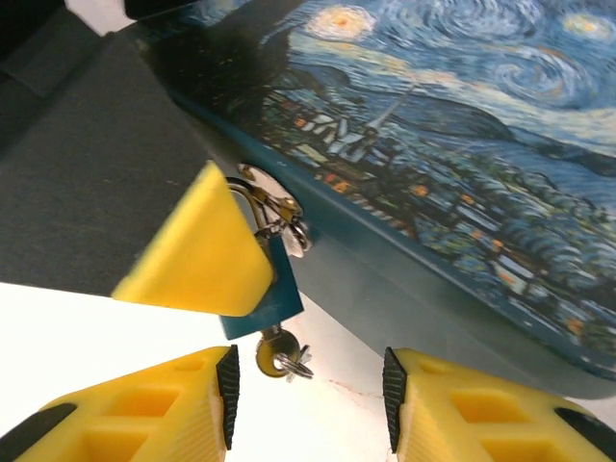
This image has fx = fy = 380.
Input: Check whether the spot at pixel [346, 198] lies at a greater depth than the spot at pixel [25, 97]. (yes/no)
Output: Yes
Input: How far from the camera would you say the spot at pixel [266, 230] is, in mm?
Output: 112 mm
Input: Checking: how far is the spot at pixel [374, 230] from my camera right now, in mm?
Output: 88 mm
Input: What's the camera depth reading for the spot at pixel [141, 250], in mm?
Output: 75 mm
